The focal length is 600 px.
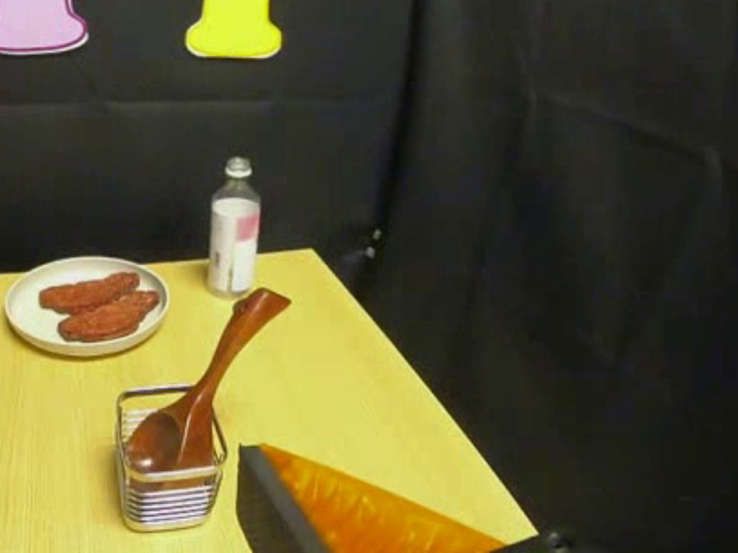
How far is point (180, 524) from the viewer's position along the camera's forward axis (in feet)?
1.35

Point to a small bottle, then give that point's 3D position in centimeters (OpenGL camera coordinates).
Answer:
[229,229], at (-17.1, 6.5, -69.6)

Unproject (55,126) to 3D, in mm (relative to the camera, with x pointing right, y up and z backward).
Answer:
(-447, 251, -730)

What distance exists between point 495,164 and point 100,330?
2.301 ft

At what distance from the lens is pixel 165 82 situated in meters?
0.79

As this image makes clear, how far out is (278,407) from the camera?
574 millimetres

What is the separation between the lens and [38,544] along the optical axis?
1.171ft

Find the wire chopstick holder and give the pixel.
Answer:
[173,490]

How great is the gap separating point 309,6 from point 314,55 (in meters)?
0.09

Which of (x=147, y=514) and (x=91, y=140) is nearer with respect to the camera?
(x=147, y=514)

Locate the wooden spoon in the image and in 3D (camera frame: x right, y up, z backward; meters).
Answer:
[213, 381], at (-0.112, -0.090, -0.422)

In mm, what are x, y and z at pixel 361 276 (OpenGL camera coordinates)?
(-15, 0, -1212)

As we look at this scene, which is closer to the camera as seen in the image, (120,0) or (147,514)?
(147,514)

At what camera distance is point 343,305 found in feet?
2.52

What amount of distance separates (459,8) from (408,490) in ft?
2.81

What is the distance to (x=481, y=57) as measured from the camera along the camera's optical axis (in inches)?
37.06

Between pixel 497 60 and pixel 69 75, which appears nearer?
pixel 69 75

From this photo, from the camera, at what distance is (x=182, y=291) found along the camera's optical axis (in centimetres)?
73.9

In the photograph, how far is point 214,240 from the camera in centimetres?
71.3

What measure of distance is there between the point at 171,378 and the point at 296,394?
13.4 cm
